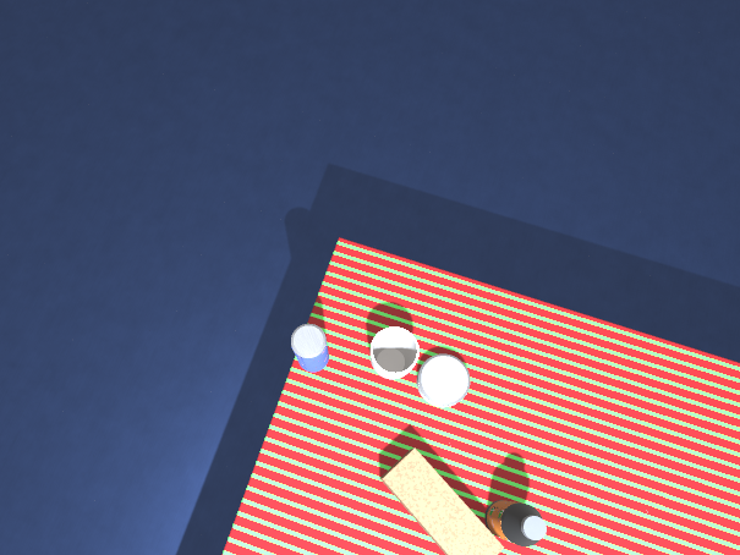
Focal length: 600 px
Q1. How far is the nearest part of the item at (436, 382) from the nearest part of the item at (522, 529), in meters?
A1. 0.16

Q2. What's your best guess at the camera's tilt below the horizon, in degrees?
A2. 71

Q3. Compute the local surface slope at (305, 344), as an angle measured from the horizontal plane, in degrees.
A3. 0

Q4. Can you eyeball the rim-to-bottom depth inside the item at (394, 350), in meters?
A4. 0.10

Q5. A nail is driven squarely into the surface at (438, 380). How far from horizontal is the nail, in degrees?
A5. 90

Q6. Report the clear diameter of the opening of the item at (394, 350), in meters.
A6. 0.07

